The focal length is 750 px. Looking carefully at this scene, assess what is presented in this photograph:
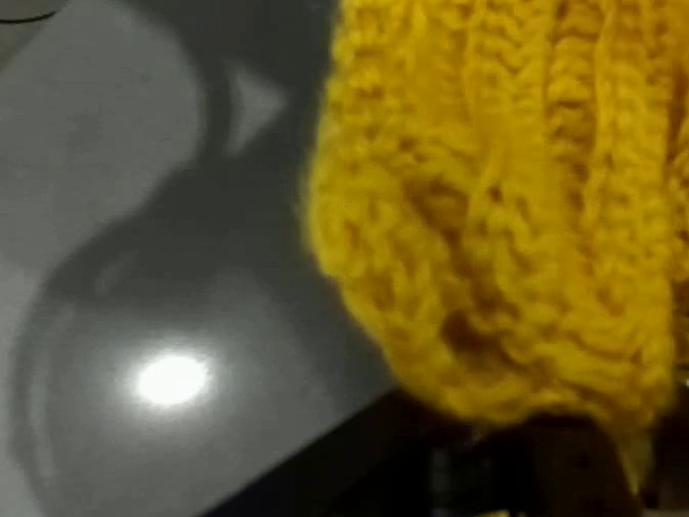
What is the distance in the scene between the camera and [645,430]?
0.110m

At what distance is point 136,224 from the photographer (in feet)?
0.888

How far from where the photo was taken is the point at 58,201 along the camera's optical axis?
284 mm

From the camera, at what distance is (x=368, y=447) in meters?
0.106

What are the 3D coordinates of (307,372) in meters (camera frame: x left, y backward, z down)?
(0.011, -0.245, 0.037)

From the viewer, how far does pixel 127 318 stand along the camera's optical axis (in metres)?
0.272

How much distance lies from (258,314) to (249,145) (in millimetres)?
56

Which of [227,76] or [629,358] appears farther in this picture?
[227,76]

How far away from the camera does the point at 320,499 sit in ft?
0.314

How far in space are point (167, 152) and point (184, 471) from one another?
0.109 metres

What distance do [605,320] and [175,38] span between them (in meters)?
0.200

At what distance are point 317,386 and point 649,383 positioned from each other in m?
0.147

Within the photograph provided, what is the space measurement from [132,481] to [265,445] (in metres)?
0.053

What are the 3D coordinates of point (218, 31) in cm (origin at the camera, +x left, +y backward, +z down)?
(4.1, -25.9, -7.5)

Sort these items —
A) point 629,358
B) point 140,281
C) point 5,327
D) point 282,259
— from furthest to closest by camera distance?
point 5,327 → point 140,281 → point 282,259 → point 629,358

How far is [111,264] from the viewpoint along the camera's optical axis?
0.901 feet

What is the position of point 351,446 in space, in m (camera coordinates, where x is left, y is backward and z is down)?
(-0.001, -0.107, 0.027)

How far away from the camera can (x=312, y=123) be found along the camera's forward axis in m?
0.245

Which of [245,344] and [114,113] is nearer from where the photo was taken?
[245,344]

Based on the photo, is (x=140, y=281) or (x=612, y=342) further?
(x=140, y=281)

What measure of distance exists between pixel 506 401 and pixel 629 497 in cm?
2.7

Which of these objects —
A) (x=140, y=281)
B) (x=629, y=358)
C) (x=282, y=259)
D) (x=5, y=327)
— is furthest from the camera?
(x=5, y=327)

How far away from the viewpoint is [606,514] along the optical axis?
83 mm
